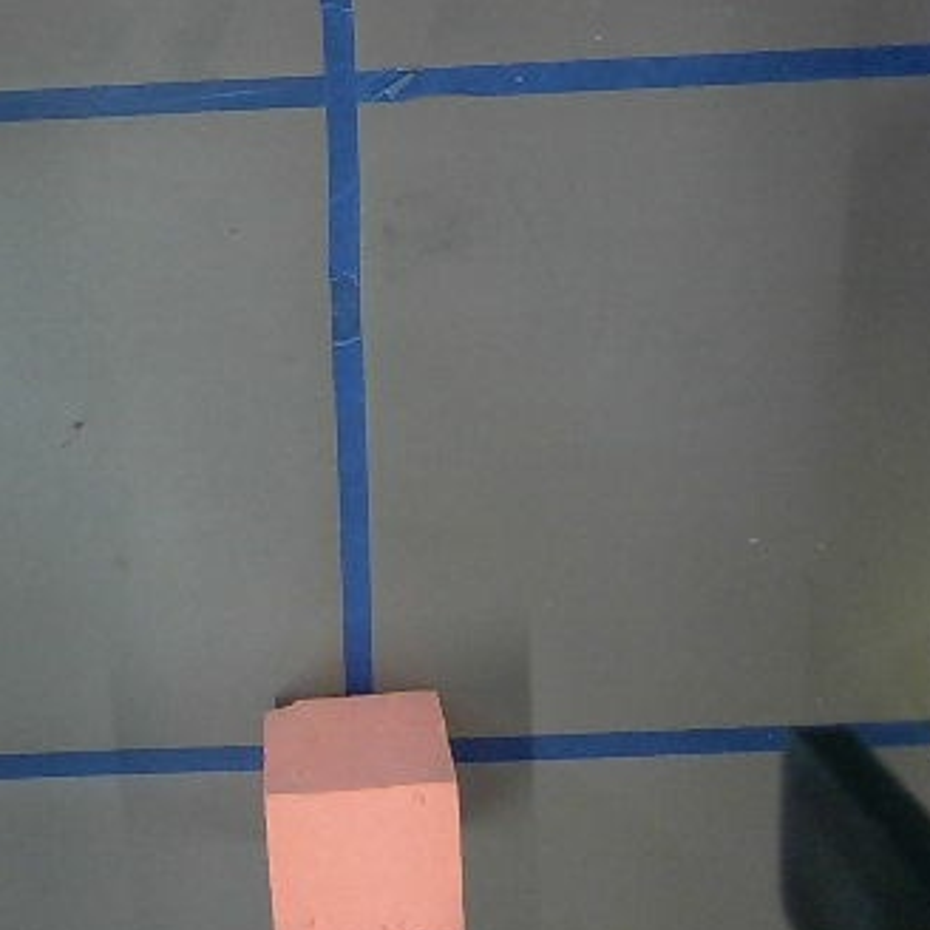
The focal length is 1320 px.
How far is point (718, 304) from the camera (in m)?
0.435
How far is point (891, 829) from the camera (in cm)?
12.1
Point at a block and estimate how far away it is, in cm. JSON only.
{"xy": [361, 783], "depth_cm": 41.1}
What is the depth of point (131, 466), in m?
0.451
